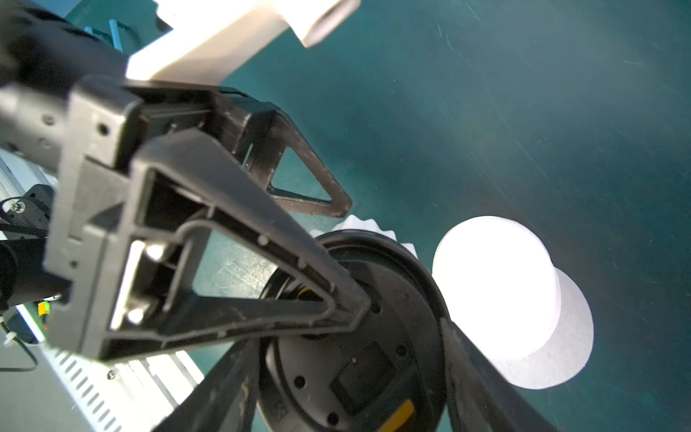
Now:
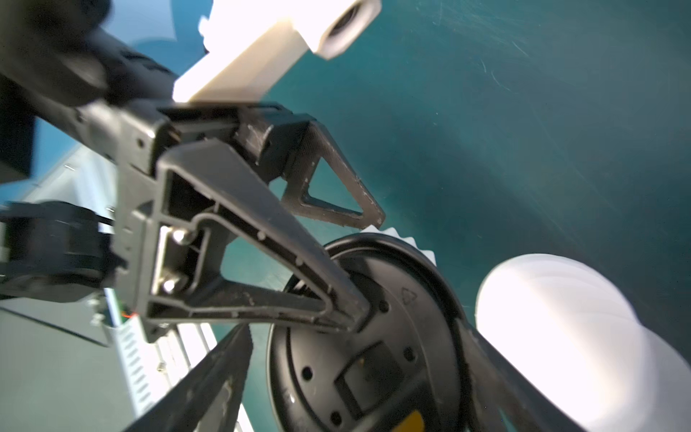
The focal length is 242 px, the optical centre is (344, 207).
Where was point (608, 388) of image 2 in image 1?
[529, 320]
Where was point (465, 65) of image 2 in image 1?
[420, 25]
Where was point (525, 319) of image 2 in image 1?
[471, 276]
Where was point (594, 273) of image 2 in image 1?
[525, 231]
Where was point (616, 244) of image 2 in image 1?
[542, 204]
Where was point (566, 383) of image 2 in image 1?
[500, 321]
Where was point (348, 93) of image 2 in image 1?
[296, 52]
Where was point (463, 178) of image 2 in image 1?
[420, 149]
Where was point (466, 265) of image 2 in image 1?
[423, 233]
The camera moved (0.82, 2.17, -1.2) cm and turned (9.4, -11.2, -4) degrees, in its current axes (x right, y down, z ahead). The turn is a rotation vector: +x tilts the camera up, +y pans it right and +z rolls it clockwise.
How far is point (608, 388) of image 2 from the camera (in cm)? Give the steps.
Same point in image 1: (529, 320)
Lens distortion: small, but non-square pixels can throw off triangulation
Depth ≈ 20.6 cm
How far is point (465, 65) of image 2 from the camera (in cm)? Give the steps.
Same point in image 1: (420, 25)
Lens distortion: small, but non-square pixels can throw off triangulation
Depth ≈ 31.7 cm
